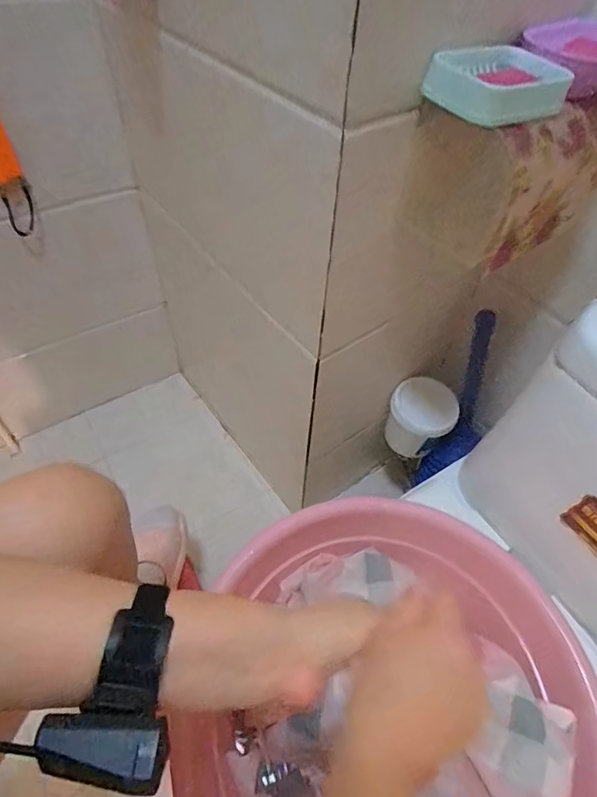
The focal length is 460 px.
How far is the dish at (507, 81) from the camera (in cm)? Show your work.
Edge pixels: (431, 58), (560, 110)
Physical span ≈ 12.8 cm
Apparent span = √((560 − 431)² + (110 − 58)²) = 139 px
Depth = focal length × physical span / apparent span = 460 × 12.8 / 139 = 42.4 cm
